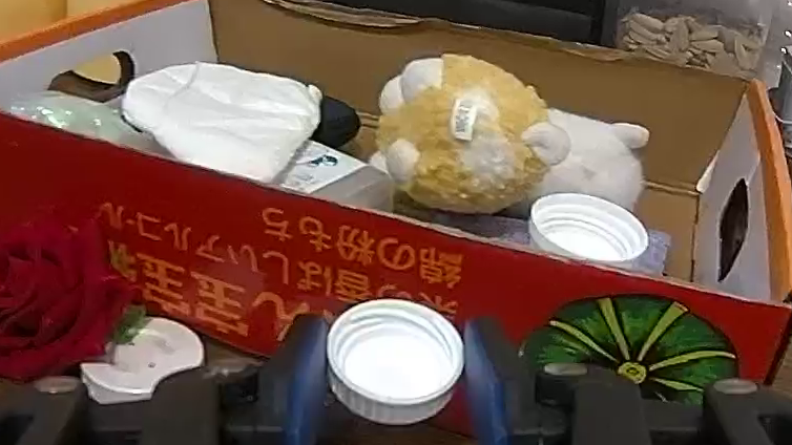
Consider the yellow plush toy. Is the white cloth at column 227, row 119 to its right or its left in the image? left
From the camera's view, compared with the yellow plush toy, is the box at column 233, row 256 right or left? left
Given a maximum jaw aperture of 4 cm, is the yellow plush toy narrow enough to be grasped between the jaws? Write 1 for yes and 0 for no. 0
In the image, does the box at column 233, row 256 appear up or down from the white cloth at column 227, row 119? down
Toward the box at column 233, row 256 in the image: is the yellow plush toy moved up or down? down
